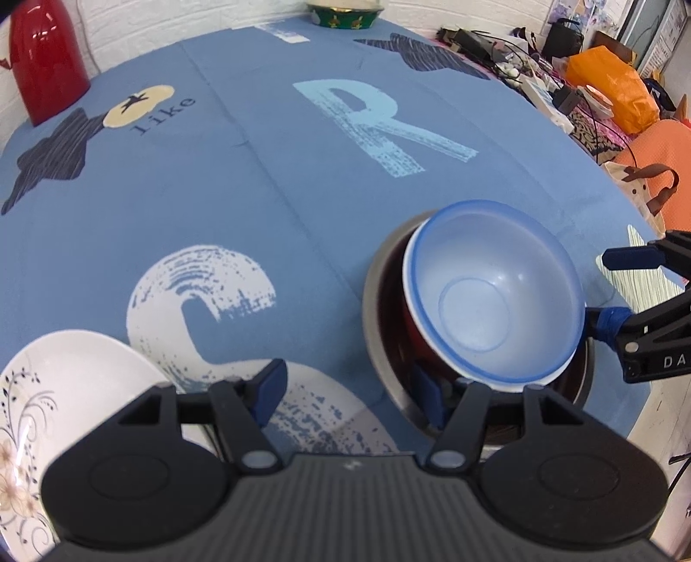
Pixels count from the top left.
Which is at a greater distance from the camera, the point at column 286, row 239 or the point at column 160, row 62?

the point at column 160, row 62

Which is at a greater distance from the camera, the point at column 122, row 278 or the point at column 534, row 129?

the point at column 534, row 129

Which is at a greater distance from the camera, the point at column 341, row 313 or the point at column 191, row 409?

the point at column 341, row 313

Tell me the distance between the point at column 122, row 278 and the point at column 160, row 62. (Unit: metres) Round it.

0.46m

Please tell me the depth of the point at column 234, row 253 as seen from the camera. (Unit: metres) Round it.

0.20m

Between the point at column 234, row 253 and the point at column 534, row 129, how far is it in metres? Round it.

0.41m

